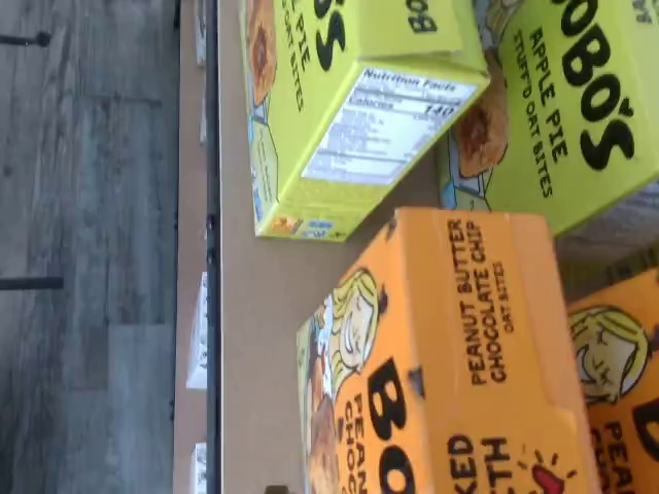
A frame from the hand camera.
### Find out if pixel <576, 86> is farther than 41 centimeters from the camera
No

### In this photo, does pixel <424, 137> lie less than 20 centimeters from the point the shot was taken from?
No

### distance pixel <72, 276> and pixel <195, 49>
44.9 centimeters

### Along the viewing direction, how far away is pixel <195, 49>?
110.8 centimeters

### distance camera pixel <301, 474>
28.6 centimeters

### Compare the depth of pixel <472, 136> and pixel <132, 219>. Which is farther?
Pixel <132, 219>

